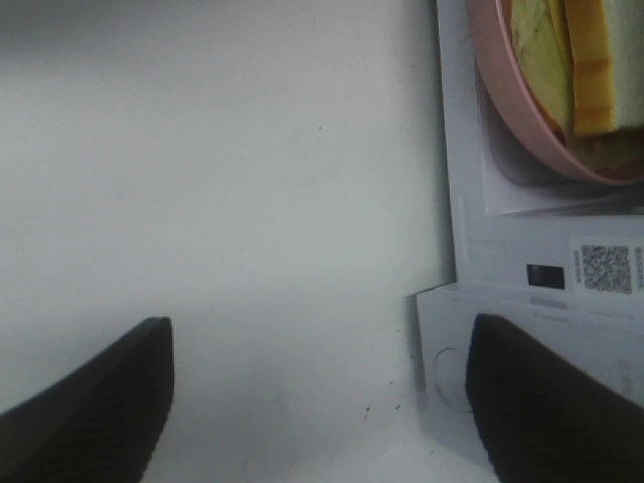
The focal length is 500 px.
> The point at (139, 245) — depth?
Depth: 24.7 centimeters.
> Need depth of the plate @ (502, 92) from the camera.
About 26.1 centimeters.
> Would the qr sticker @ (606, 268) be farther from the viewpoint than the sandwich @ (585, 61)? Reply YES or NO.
NO
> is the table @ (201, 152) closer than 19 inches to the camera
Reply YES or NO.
YES
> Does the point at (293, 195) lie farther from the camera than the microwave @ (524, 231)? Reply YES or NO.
YES
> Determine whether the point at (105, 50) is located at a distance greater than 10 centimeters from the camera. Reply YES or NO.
YES
